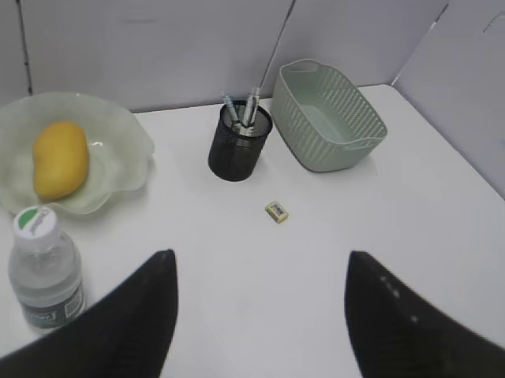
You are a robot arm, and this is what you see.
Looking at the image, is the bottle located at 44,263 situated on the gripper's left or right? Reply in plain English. It's left for the bottle located at 44,263.
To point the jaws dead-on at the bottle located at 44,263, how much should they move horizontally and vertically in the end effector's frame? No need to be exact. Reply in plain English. Move the gripper 181 mm left and 115 mm down.
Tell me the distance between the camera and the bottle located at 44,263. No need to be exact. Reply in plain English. 334 mm, roughly.
